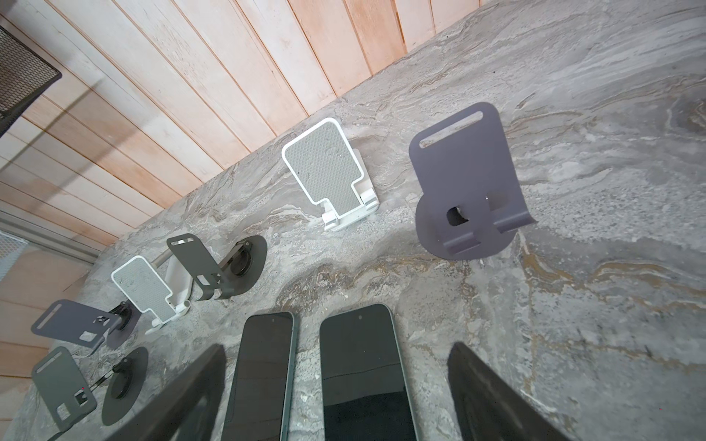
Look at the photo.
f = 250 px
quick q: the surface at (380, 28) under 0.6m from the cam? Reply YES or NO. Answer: YES
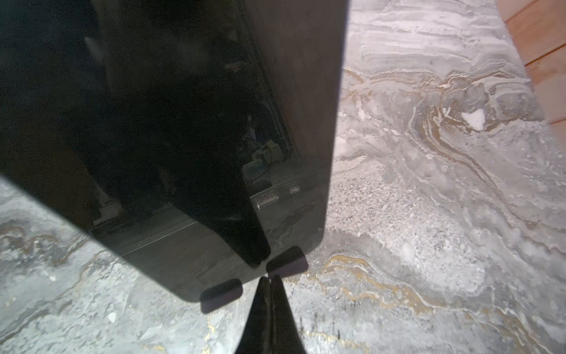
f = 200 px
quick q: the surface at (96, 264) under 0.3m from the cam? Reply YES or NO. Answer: YES
